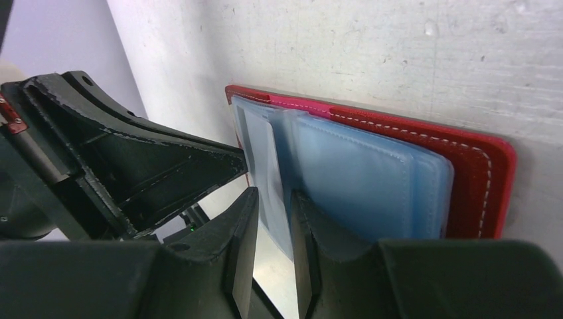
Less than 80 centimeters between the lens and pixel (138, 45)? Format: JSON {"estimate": true}
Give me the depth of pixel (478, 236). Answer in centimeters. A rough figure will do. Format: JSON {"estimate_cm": 8}
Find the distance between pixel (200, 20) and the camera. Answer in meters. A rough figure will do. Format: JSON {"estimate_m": 0.19}
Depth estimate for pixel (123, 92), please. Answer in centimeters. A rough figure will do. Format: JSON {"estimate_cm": 63}
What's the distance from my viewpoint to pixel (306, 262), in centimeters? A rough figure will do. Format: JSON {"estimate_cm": 8}
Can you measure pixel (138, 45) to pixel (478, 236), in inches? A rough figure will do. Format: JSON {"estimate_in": 18}
